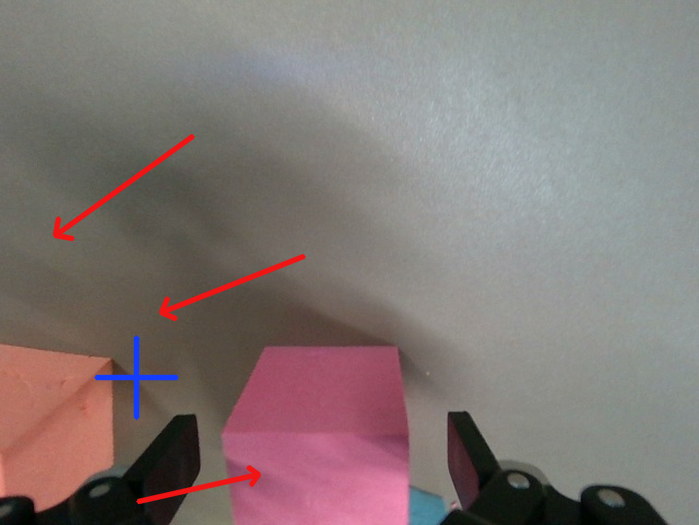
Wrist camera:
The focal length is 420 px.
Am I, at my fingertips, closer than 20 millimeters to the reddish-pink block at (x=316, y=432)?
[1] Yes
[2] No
2
